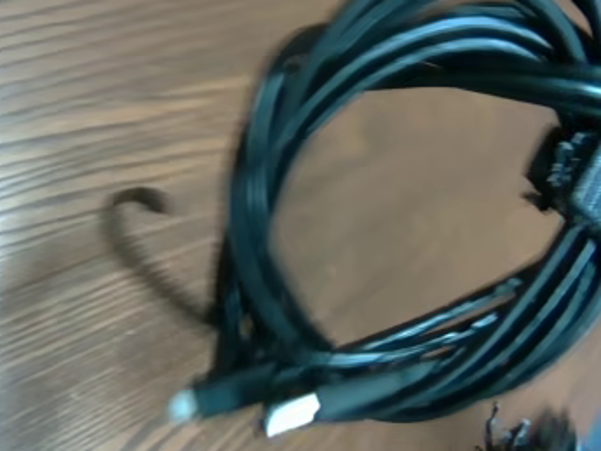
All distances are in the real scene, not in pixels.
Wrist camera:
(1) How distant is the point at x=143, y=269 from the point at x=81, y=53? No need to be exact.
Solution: Approximately 118 mm.
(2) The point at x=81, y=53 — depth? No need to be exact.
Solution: Approximately 290 mm.
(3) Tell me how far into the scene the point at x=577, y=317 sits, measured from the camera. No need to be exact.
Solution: Approximately 159 mm.
